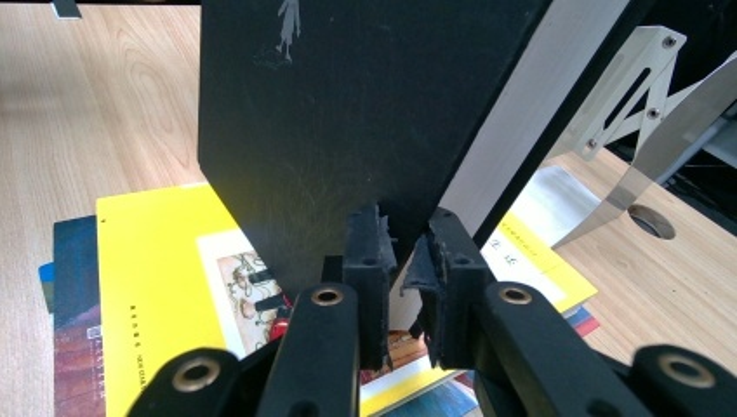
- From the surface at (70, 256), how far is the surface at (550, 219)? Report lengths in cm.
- About 35.7 centimeters
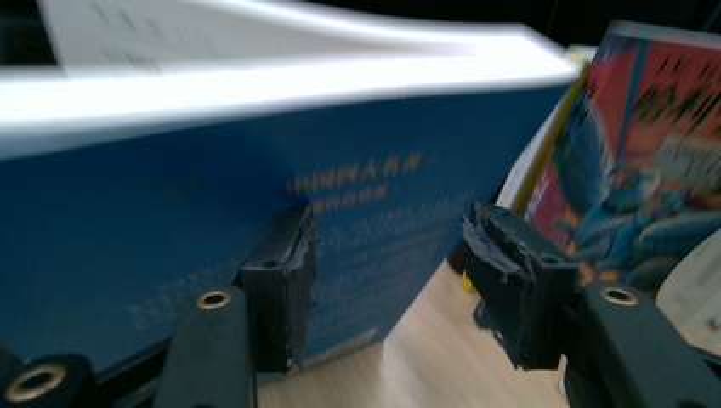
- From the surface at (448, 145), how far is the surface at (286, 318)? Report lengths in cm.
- About 9.0 centimeters
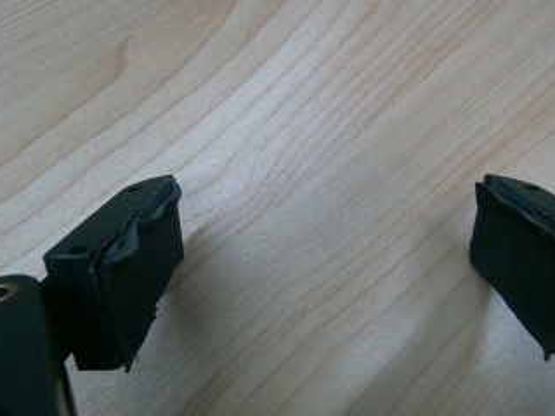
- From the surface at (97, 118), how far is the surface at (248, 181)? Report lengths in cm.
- About 5.4 centimeters
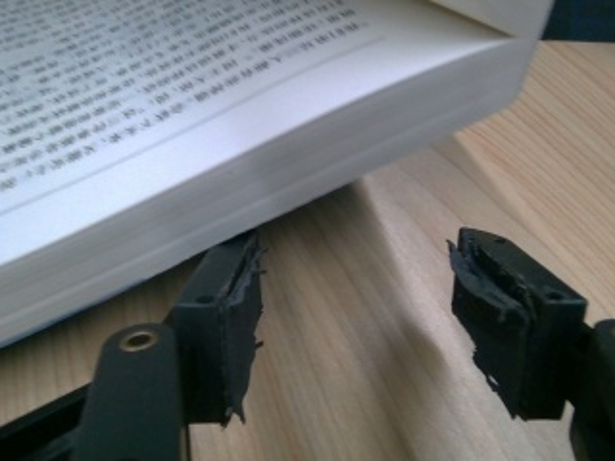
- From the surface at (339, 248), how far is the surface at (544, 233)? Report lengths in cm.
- About 6.9 centimeters
